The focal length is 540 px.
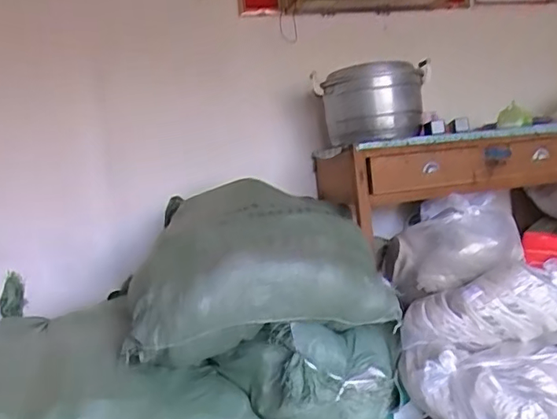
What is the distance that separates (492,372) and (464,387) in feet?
0.261

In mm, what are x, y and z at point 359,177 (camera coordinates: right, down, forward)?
(292, -114, 1922)

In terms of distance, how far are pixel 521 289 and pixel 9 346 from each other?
157.8cm

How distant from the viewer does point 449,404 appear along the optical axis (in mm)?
1374

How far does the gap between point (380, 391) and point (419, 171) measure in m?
0.781

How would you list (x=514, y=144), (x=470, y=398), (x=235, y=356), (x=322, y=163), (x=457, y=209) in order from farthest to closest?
1. (x=322, y=163)
2. (x=514, y=144)
3. (x=457, y=209)
4. (x=235, y=356)
5. (x=470, y=398)

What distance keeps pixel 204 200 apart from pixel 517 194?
1.395 meters

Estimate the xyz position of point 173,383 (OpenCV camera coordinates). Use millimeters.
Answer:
(-288, 476, 1469)

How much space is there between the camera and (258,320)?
1458 mm

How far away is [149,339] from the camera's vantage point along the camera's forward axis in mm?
1422

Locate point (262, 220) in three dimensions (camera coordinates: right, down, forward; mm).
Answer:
(-48, 32, 1603)

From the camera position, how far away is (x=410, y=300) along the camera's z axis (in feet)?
5.593

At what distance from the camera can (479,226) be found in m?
1.652

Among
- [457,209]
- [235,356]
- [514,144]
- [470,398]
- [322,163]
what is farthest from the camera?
[322,163]

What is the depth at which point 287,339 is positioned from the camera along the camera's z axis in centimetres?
147.9

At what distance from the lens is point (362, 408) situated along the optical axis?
1.431 meters

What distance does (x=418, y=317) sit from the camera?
164.2 centimetres

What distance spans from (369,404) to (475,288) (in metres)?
0.443

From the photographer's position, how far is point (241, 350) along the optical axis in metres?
1.568

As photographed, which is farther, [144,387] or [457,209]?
[457,209]

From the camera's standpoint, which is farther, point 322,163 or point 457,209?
point 322,163

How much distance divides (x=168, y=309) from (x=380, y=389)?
615mm
